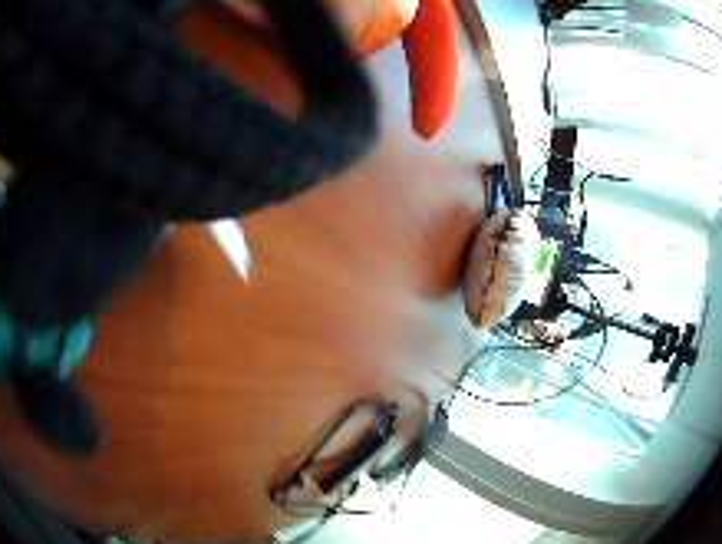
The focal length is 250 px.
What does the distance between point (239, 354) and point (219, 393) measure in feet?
0.084

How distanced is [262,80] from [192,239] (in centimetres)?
6.1

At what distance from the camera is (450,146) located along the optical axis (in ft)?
0.547

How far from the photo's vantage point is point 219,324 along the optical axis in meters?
0.093

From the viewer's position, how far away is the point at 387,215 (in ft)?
0.464

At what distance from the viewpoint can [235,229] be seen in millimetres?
83

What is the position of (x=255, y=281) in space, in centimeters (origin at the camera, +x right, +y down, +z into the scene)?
(-4.3, 0.5, 9.8)

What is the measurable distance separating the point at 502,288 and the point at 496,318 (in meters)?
0.037

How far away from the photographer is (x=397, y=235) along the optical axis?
15.5 centimetres

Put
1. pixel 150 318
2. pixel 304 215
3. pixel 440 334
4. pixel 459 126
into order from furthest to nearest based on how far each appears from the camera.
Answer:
pixel 440 334
pixel 459 126
pixel 304 215
pixel 150 318

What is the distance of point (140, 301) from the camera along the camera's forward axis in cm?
6.7

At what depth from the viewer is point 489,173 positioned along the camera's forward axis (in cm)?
24.5

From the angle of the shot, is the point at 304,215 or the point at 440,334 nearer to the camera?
the point at 304,215

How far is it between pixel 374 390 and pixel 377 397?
1.9 centimetres

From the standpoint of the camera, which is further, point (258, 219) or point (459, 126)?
point (459, 126)

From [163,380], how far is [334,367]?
0.103 meters

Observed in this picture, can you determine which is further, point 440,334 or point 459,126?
point 440,334

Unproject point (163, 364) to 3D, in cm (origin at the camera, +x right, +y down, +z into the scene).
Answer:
(-7.7, 4.2, 8.0)

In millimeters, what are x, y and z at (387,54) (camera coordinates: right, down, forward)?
(17, -110, 97)

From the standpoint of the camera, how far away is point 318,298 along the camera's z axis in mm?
127

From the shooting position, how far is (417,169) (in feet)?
0.481

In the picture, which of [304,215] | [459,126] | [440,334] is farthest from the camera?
[440,334]

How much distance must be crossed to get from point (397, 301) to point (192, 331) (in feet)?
0.446
